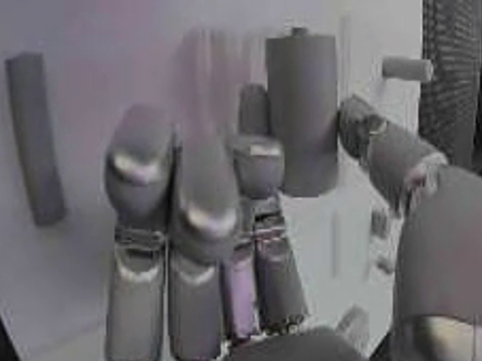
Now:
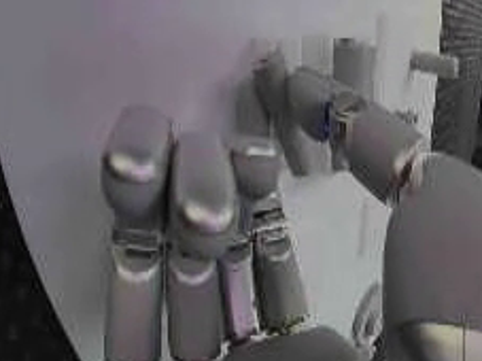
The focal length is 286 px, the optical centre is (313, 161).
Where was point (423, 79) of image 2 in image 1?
[402, 88]
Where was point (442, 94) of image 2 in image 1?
[430, 110]
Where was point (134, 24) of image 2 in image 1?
[85, 16]
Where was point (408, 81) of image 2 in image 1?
[383, 89]
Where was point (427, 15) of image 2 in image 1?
[408, 25]
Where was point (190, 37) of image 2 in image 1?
[138, 30]
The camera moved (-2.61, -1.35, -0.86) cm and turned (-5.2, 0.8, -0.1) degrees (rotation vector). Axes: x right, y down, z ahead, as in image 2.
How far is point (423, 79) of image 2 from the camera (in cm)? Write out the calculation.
Same point in image 1: (402, 88)
Lens distortion: too large to triangulate
Depth ≈ 29.8 cm
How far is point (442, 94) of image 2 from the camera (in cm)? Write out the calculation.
Same point in image 1: (430, 110)
Lens distortion: too large to triangulate
Depth ≈ 37.1 cm
